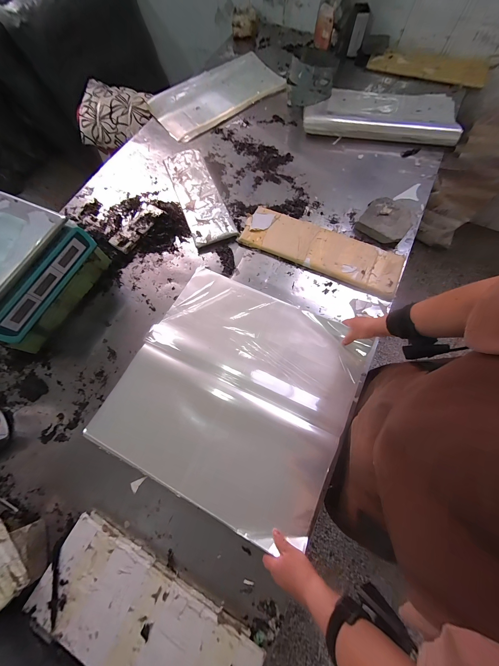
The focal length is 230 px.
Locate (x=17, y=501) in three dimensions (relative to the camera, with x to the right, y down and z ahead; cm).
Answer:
(-53.3, 38.6, 52.4)

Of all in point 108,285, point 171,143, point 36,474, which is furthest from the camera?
point 171,143

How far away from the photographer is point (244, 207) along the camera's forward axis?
82.2 centimetres

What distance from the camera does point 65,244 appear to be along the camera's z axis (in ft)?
1.930

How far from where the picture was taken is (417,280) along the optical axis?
1.456m

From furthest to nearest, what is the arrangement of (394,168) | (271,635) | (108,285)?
(394,168) → (108,285) → (271,635)

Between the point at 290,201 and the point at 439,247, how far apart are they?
1269 millimetres

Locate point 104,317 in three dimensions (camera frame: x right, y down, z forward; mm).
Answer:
(-437, -46, 685)

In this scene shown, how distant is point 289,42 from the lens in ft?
3.800

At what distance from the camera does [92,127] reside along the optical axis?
1.214 metres

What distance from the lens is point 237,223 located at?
80.4 cm

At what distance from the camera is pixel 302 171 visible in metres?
0.878

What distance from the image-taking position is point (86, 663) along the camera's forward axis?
417mm

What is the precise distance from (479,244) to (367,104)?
3.945 feet

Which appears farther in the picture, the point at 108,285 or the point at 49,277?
the point at 108,285

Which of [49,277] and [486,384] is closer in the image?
[486,384]

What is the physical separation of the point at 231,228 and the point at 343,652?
908 millimetres

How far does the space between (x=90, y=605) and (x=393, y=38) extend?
2287mm

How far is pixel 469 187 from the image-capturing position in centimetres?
118.6

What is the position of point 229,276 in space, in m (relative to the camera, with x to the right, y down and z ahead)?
(-0.062, -0.176, 0.711)

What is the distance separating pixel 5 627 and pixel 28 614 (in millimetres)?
31

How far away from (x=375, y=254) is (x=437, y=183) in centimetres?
93.8

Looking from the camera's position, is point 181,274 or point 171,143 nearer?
point 181,274
